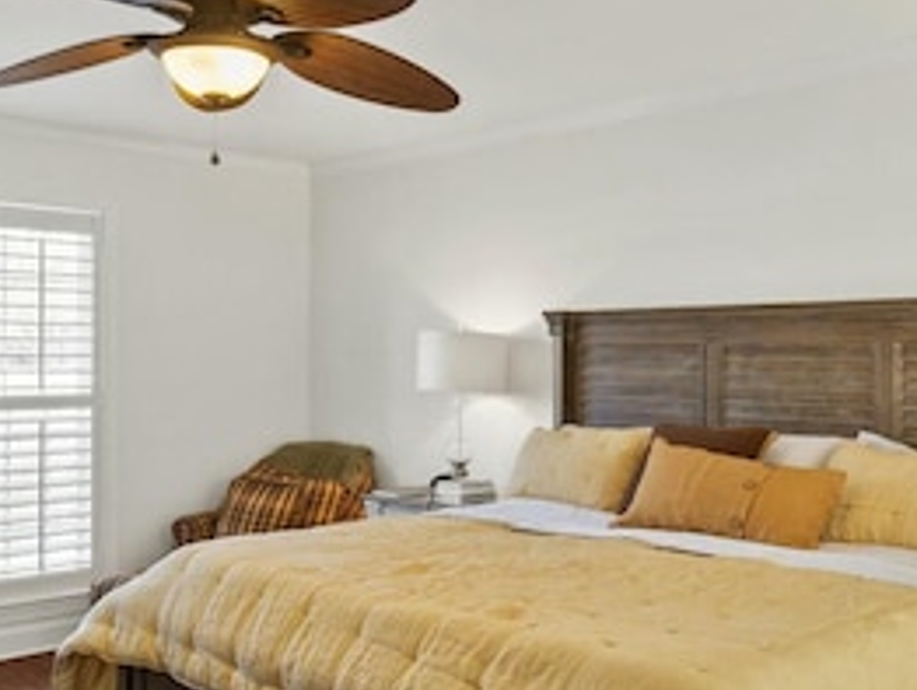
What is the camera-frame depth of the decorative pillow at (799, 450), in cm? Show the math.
Edges: (767, 439), (845, 443)
Physical size parallel to the image plane ≈ 27.8 cm
Size in pixels = √((845 - 767)² + (443 - 439)²) = 78 px
Focal length ≈ 1120 px
Distance from the camera = focal length · physical size / size in pixels = 1120 · 27.8 / 78 = 399.2 cm
